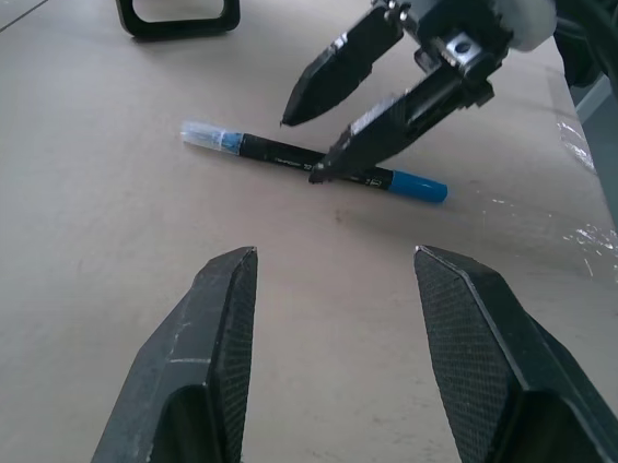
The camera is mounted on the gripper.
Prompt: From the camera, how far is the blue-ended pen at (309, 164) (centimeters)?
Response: approximately 22.1 cm

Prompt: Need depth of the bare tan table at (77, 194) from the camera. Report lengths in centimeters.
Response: approximately 18.4 cm

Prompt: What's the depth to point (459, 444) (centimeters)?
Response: approximately 7.6 cm

